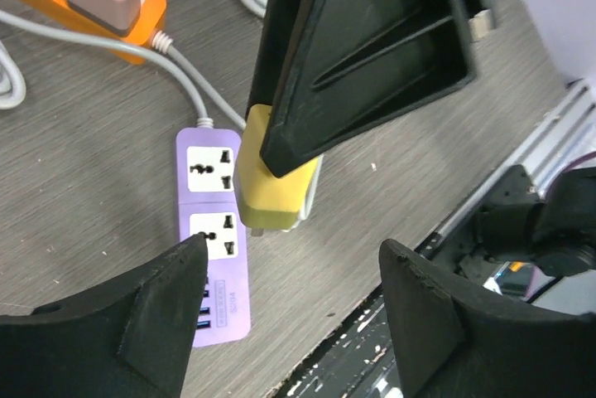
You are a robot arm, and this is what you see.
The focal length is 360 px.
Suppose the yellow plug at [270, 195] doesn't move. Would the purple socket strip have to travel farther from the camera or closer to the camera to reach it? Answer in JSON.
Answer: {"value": "closer"}
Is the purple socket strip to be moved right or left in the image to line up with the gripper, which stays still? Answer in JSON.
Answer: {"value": "right"}
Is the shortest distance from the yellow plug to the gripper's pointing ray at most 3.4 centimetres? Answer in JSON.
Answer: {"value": true}
